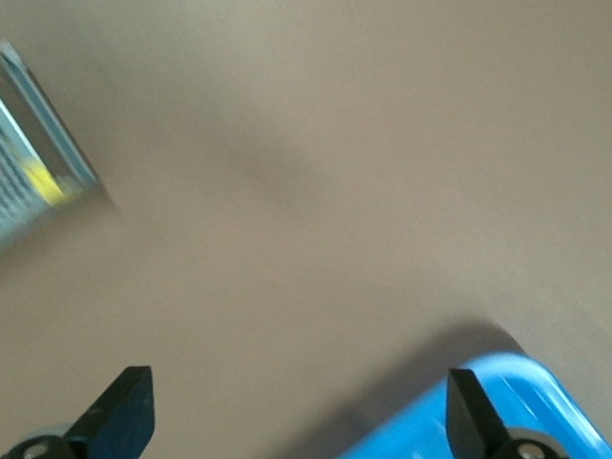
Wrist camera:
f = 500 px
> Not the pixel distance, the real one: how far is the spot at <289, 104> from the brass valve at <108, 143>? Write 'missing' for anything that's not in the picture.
missing
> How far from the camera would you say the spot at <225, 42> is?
Roughly 29.5cm
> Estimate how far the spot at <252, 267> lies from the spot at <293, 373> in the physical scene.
Roughly 7.3cm
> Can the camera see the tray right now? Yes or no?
Yes
